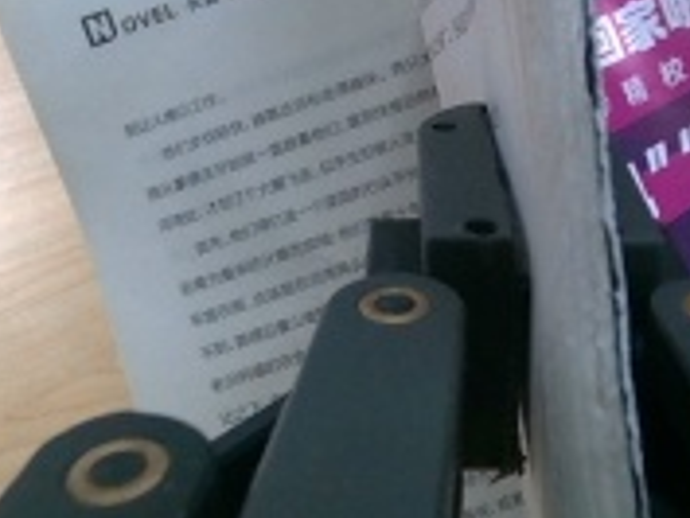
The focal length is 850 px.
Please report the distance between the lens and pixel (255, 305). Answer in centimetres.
16.0

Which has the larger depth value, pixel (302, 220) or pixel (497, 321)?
pixel (302, 220)

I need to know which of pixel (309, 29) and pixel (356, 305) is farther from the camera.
pixel (309, 29)

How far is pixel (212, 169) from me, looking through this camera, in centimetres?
15.8

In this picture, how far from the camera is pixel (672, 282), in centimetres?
7.8

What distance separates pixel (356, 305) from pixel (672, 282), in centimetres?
3.0

